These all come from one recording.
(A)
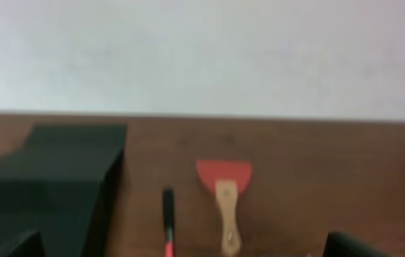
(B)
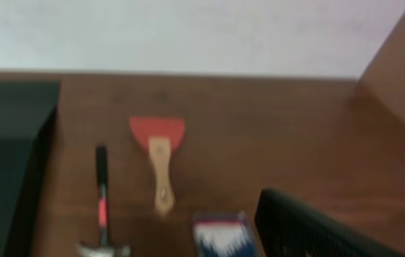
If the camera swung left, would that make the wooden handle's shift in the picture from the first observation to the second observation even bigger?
no
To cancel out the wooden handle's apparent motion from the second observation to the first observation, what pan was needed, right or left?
right
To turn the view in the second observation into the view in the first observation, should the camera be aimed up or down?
up
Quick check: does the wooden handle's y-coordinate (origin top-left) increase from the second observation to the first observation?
yes
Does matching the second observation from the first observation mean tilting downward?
yes
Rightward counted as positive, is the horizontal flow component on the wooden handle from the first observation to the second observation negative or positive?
negative
